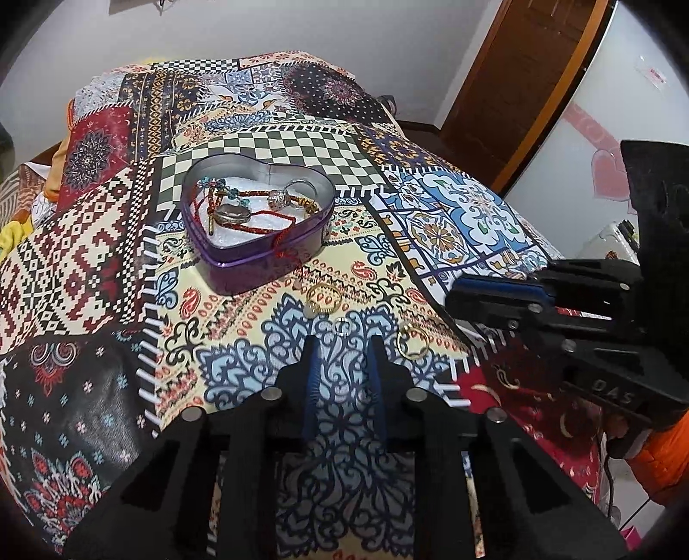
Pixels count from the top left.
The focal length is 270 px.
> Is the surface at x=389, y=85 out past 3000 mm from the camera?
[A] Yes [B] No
B
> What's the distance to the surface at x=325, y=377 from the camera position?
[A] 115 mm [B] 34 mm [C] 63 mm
A
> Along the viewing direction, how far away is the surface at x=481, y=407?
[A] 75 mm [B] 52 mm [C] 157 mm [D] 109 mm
D
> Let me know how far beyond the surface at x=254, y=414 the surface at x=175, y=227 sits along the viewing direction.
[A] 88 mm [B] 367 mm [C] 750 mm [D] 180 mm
A
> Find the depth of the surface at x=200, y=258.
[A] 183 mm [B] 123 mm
B
